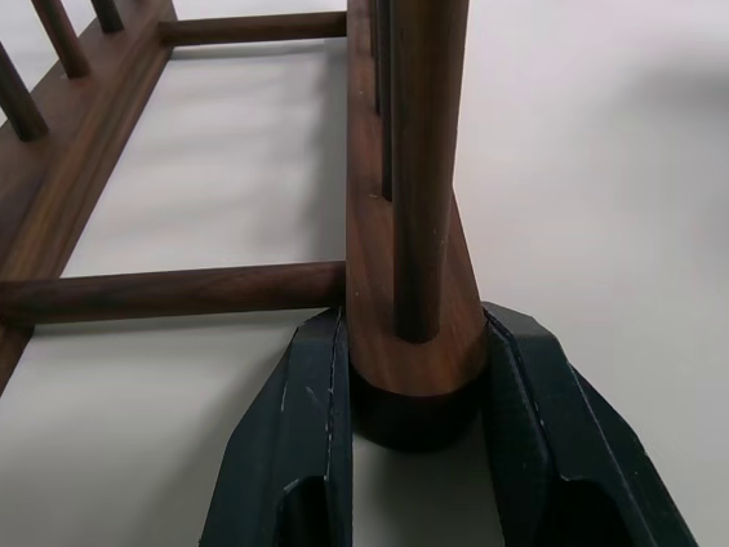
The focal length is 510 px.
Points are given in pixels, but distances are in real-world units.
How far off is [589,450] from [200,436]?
66 mm

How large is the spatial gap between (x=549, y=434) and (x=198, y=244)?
9.8cm

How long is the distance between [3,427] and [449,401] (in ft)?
0.276

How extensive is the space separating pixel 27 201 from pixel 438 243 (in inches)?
4.00

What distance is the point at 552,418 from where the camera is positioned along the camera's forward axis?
6.4 cm

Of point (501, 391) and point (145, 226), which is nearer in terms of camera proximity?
point (501, 391)

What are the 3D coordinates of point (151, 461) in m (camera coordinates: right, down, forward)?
(-0.038, 0.034, 0.089)

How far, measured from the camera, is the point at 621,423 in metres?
0.065

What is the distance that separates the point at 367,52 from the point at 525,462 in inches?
5.34

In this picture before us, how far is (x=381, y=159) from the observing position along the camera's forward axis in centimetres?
12.1

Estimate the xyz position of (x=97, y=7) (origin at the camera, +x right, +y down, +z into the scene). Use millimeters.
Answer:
(-94, -94, 177)

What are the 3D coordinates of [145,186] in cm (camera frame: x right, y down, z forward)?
(-6.5, -2.6, 15.0)

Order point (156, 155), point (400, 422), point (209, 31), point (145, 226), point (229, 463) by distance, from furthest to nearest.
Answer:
point (209, 31) > point (156, 155) > point (145, 226) > point (400, 422) > point (229, 463)

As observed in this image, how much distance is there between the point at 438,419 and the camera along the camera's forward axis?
0.081 meters

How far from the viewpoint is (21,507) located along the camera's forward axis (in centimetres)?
8.4

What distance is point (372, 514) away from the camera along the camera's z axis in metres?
0.083

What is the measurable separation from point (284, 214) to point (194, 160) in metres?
0.043

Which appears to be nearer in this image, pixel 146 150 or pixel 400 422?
pixel 400 422

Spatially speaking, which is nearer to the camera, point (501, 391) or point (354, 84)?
point (501, 391)

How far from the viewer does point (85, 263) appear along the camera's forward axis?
128 millimetres

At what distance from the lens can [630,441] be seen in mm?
63

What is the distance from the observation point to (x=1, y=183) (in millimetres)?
124

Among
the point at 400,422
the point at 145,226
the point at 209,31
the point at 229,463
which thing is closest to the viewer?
the point at 229,463
